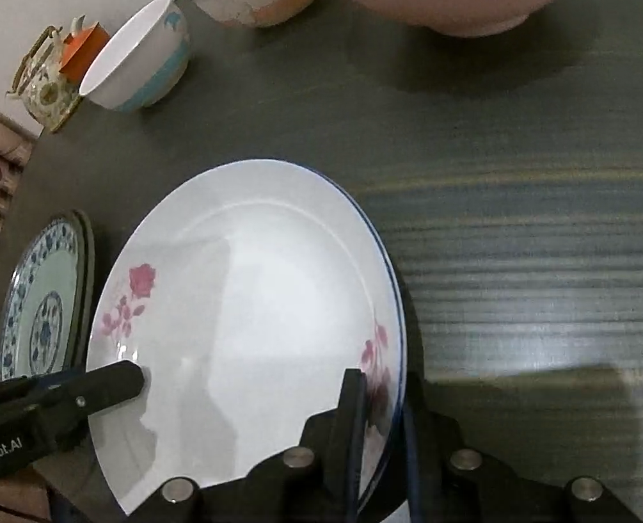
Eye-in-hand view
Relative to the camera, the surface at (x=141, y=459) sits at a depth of 15.5 centimeters.
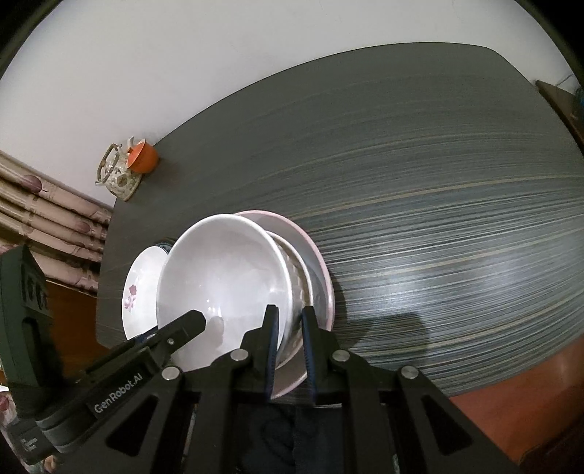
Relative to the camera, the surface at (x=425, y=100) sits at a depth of 21.5 centimeters.
